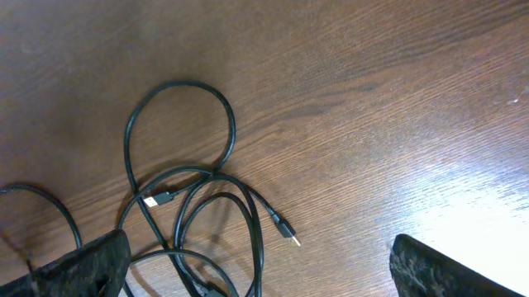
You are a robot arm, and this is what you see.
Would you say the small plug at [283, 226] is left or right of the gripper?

Right

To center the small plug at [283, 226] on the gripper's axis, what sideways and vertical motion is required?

Right by 21 mm, then down by 113 mm

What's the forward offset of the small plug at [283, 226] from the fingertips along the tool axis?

Approximately 142 mm

